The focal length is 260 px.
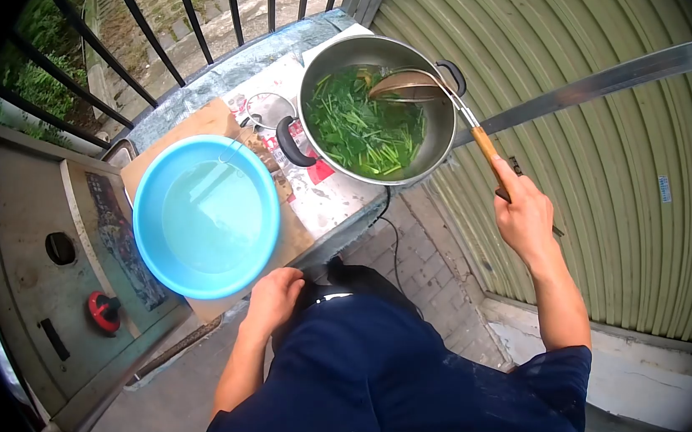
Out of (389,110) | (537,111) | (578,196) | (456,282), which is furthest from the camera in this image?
(456,282)

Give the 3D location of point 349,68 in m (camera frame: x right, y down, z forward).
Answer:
(0.005, -0.359, 0.550)

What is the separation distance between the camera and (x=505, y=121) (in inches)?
17.70

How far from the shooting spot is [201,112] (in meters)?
0.567

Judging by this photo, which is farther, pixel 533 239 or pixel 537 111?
pixel 537 111

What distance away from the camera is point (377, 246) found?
154.2 cm

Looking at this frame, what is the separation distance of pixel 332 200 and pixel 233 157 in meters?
0.272

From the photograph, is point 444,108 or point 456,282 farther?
point 456,282

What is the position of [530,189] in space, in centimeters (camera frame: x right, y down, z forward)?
(25.6, -3.6, 28.9)

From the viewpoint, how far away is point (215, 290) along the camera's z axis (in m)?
0.489

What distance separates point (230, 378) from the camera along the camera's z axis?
352 millimetres

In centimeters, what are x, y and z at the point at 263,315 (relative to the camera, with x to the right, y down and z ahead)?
(-14.6, 17.5, 41.2)

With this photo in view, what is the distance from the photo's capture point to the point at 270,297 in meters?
0.424

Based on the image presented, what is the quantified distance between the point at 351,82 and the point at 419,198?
116.2 cm

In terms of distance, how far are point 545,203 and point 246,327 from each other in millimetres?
522

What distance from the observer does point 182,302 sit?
0.513 m

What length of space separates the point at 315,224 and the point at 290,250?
0.092 meters

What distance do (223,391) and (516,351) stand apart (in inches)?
87.25

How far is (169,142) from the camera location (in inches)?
21.67

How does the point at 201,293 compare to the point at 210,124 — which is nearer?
the point at 201,293

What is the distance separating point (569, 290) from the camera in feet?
0.879

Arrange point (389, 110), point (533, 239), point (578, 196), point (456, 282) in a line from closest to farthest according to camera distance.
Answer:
point (533, 239)
point (389, 110)
point (578, 196)
point (456, 282)

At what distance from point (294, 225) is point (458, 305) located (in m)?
1.552
